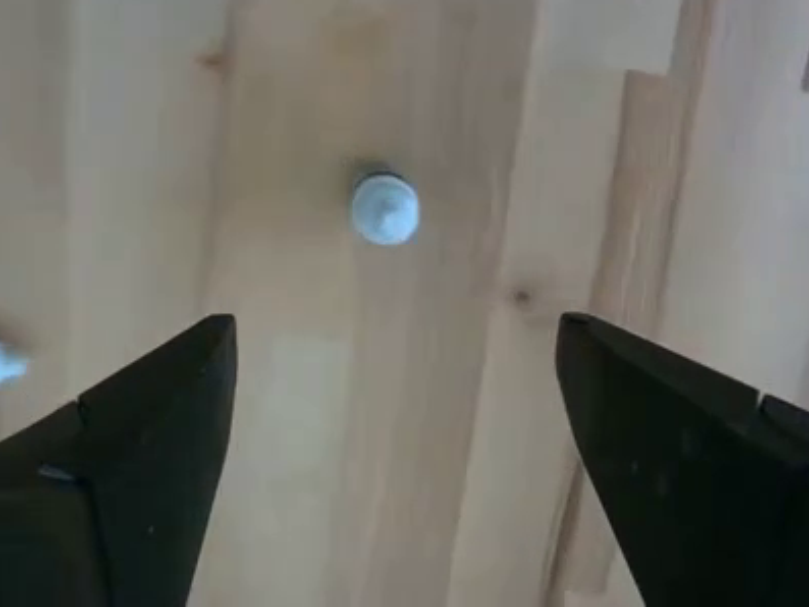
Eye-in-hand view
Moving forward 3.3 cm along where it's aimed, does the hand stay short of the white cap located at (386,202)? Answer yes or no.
yes
